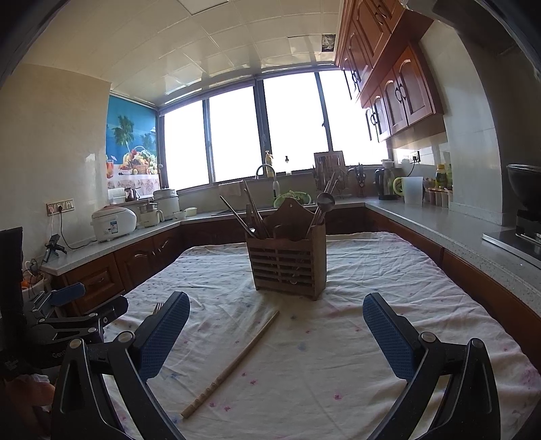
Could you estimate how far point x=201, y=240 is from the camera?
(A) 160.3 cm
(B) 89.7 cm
A

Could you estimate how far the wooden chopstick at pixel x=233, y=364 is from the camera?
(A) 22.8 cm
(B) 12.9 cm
A

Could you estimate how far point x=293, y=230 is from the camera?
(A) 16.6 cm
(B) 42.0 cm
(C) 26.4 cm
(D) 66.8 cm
B

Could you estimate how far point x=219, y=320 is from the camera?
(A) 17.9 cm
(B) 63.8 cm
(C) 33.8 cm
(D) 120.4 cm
C

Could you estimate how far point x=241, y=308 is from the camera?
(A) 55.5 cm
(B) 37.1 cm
B

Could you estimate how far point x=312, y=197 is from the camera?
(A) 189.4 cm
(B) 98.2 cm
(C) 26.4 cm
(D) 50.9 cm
A

